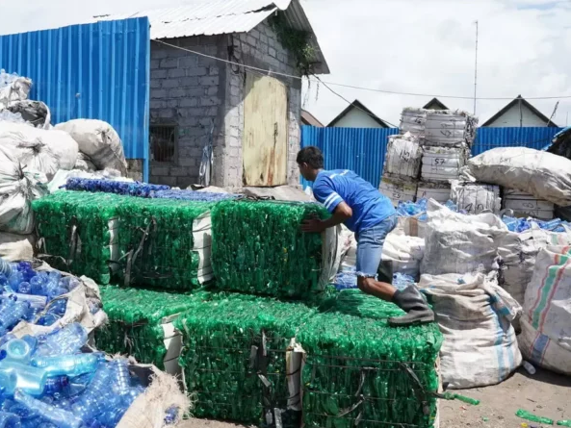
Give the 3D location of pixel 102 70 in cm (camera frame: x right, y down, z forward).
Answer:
(-281, -220, 837)

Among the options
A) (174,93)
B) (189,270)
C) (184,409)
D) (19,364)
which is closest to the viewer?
(19,364)

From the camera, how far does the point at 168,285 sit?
13.9 ft

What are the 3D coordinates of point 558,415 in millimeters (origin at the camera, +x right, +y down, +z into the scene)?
(1885, 1403, 3978)

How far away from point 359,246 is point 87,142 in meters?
4.25

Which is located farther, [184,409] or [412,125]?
[412,125]

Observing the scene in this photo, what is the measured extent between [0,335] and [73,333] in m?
0.38

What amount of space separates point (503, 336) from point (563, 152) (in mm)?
8180

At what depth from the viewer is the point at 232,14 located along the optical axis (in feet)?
33.1

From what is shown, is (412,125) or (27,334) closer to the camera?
(27,334)

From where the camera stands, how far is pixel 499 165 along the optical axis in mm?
8494

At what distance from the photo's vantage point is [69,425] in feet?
7.73

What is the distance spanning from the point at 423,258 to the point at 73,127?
14.8ft

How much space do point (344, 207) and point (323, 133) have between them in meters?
12.0

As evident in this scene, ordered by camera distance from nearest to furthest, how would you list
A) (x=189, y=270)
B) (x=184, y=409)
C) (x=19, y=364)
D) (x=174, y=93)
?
(x=19, y=364) < (x=184, y=409) < (x=189, y=270) < (x=174, y=93)

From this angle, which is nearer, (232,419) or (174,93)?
(232,419)

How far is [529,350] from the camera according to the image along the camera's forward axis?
15.8ft

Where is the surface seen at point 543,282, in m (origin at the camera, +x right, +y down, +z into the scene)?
(2.14, 0.57, 4.75)

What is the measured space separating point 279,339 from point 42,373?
1368 mm

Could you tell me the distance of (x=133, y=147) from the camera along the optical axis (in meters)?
8.13

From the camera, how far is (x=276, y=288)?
4.09 meters

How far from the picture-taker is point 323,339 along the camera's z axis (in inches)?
126

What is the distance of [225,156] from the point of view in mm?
9711
